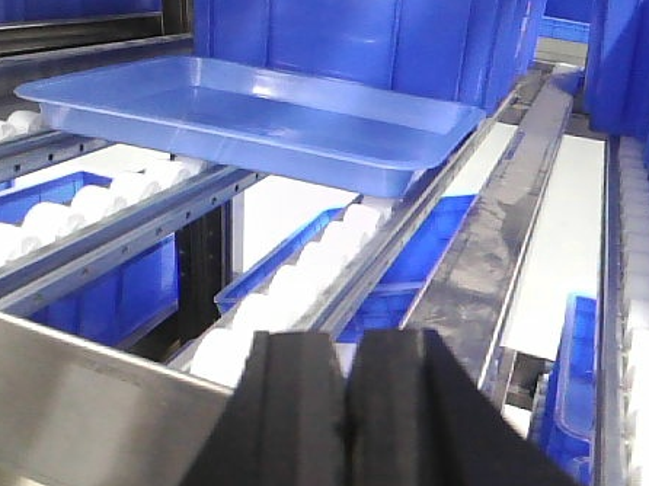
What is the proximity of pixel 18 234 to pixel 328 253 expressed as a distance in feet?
0.545

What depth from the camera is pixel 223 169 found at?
553mm

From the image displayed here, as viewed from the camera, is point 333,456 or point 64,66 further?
point 64,66

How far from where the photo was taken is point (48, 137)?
0.577 metres

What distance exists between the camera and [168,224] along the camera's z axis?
49.1 centimetres

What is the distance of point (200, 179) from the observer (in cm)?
52.4

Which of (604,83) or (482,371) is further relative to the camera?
(604,83)

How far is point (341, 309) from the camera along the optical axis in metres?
0.375

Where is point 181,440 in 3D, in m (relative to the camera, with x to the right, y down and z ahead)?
(-0.050, 0.068, 0.260)

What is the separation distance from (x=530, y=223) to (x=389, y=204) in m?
0.098

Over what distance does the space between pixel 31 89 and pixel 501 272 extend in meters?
0.379

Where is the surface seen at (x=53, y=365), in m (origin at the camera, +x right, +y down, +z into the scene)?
(-0.099, 0.045, 0.273)

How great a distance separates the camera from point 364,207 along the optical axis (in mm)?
473

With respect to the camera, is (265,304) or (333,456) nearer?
(333,456)

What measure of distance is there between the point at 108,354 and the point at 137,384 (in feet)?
0.049

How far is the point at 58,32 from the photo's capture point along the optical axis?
80.0 centimetres

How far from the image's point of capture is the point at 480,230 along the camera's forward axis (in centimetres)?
40.9

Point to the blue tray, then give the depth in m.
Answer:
[255,112], 0.693 m
